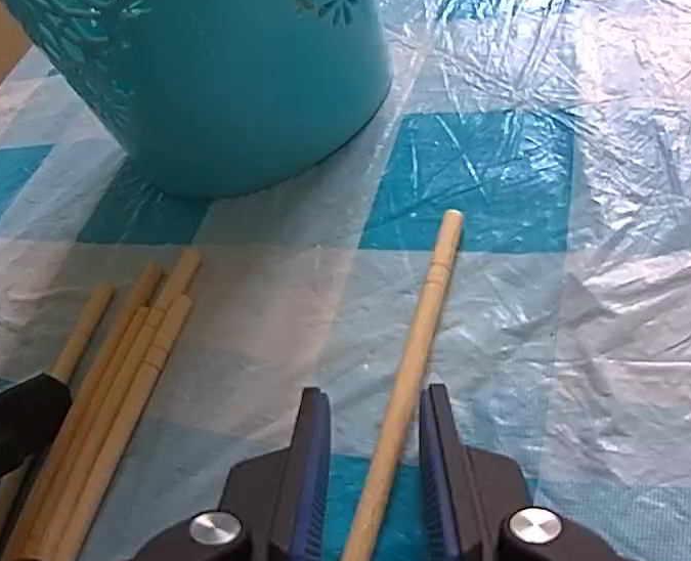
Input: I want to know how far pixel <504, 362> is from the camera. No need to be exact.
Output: The camera is separated from pixel <504, 362> by 13cm.
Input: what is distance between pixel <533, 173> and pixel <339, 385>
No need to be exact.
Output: Measured in 3D, the distance from pixel <533, 173> to pixel <339, 385> is 8cm.
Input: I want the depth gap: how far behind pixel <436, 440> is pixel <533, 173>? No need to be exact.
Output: How much farther pixel <533, 173> is than pixel <436, 440> from the camera: 6cm.
